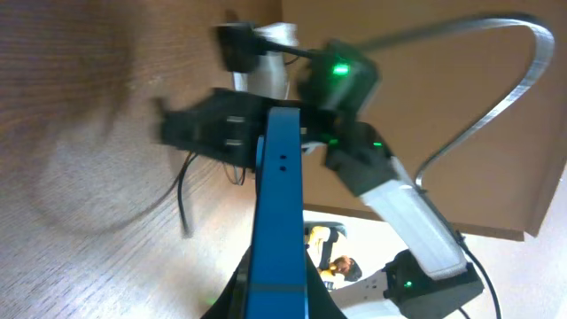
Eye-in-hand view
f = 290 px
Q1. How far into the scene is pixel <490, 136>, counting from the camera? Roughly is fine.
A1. 807 mm

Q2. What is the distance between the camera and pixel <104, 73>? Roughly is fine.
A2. 261 mm

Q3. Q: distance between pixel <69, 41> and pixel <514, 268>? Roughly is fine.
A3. 3123 mm

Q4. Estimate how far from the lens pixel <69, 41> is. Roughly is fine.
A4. 226 mm

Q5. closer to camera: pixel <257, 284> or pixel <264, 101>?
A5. Pixel <257, 284>

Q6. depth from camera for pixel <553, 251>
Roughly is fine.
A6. 2211 mm

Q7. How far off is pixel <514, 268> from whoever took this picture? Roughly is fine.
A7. 2346 mm

